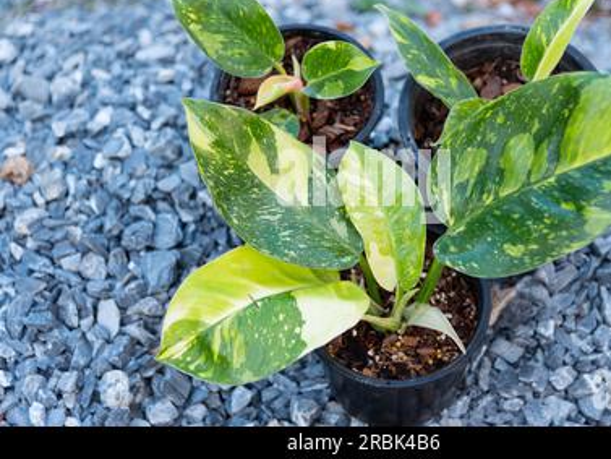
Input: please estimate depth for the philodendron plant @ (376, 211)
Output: 0.808 metres.
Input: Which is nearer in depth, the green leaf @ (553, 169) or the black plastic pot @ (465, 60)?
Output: The green leaf.
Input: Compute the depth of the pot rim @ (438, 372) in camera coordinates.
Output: 0.857 metres.
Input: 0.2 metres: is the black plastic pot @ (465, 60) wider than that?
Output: No.
